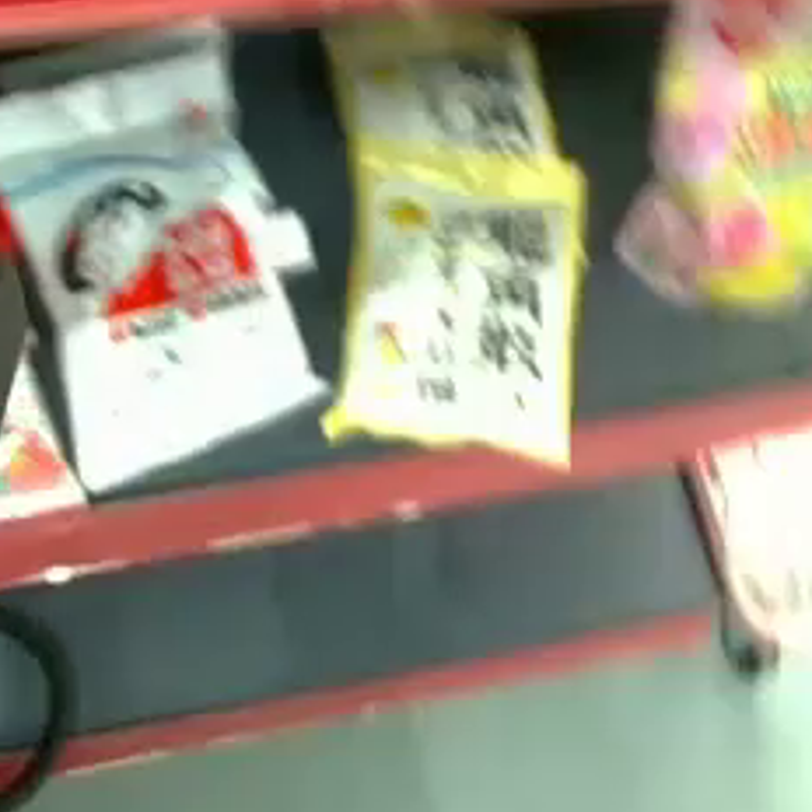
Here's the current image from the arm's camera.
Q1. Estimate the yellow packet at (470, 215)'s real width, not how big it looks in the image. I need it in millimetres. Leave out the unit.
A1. 128

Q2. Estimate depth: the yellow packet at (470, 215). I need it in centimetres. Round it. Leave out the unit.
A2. 68

